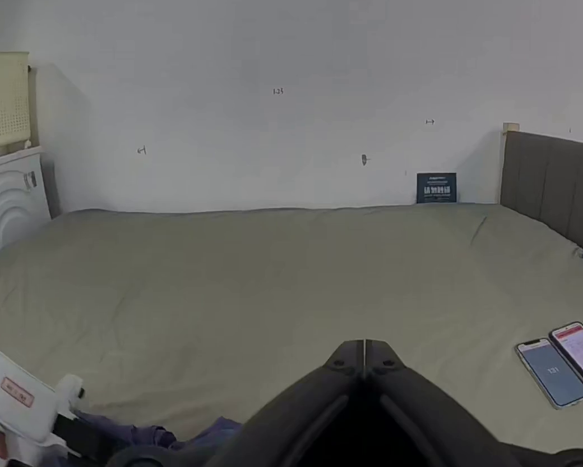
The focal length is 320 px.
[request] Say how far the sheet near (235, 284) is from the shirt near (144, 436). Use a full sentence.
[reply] The direct distance between the sheet near (235, 284) and the shirt near (144, 436) works out to 419 millimetres.
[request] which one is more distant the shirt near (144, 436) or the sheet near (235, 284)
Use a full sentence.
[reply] Comparing the shirt near (144, 436) with the sheet near (235, 284), the object at greater depth is the sheet.
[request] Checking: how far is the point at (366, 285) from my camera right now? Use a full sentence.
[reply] The estimated depth of the point at (366, 285) from the camera is 667 millimetres.
